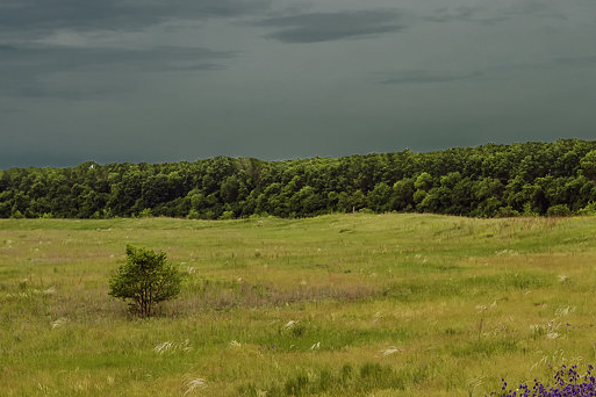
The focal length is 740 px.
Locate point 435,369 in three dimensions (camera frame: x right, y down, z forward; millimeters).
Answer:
(3106, 3914, 16205)

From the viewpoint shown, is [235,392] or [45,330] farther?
[45,330]

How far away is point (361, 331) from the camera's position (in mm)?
22850

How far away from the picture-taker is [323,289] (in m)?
33.0

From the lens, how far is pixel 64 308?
3191 centimetres

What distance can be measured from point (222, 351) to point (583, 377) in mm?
11514

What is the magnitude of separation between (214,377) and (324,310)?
9.96m

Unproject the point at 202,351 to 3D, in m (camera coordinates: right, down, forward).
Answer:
(-2.63, 4.39, 21.30)

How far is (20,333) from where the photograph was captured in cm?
2622

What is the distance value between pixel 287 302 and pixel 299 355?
1109cm

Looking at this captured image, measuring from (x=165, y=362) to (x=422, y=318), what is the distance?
862 centimetres

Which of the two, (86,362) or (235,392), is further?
(86,362)

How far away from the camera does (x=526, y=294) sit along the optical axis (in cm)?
2792

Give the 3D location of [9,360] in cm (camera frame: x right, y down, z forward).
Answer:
(-789, 464, 2191)

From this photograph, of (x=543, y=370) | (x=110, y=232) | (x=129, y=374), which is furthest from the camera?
(x=110, y=232)

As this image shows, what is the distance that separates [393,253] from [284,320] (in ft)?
76.7

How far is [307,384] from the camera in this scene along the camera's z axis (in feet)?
52.3

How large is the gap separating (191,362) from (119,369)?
1780mm

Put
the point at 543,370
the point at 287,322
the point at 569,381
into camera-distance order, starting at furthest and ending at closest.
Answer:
the point at 287,322 > the point at 543,370 > the point at 569,381

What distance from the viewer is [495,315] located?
23704 millimetres

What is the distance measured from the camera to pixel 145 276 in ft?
94.6

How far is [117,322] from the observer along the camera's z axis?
2776cm

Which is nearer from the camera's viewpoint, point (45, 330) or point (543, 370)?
point (543, 370)
